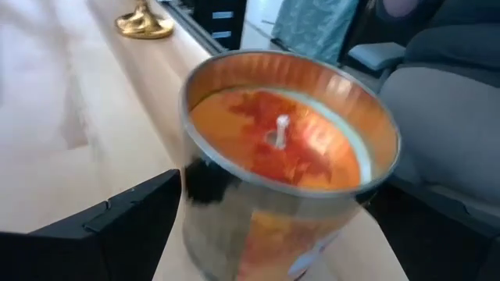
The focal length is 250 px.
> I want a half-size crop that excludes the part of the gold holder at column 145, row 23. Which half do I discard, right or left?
left
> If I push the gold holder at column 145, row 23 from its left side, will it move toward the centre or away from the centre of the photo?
toward the centre
